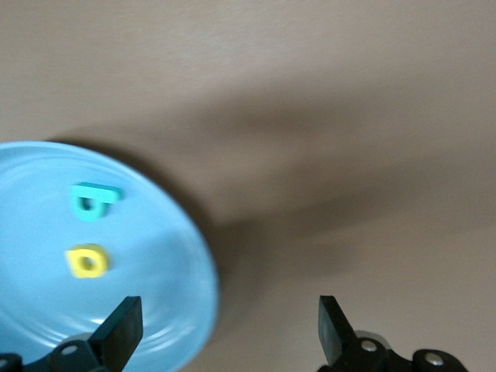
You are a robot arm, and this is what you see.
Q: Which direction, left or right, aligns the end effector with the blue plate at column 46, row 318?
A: left
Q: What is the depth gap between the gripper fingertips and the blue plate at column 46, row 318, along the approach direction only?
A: 61 mm
